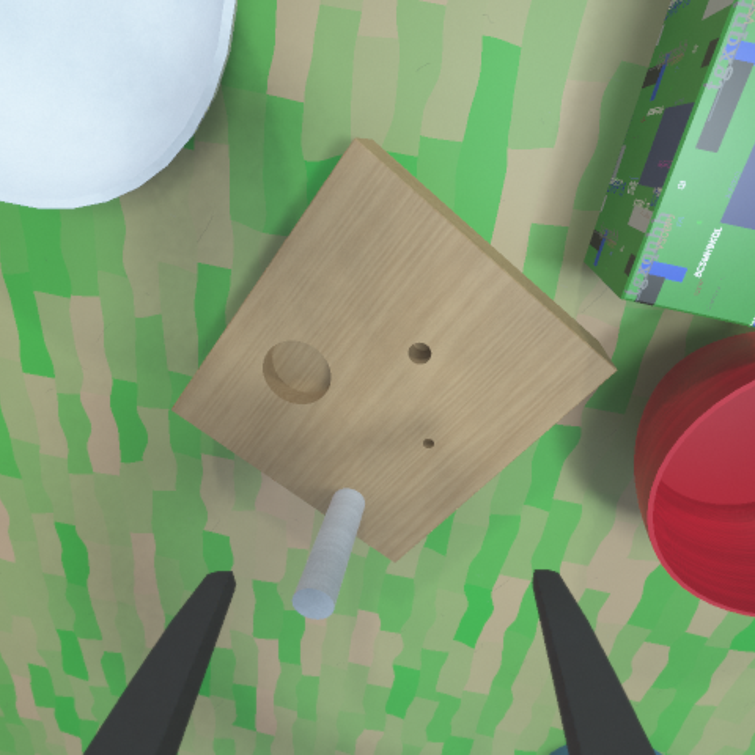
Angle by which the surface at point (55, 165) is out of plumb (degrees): 39°
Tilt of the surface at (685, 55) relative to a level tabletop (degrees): 90°
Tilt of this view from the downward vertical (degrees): 27°
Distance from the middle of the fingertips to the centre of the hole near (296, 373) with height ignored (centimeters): 5.0 cm
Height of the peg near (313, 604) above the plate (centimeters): 5.4 cm
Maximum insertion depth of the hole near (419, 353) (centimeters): 1.4 cm
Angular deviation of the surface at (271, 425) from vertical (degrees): 90°
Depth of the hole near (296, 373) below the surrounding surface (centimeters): 1.1 cm
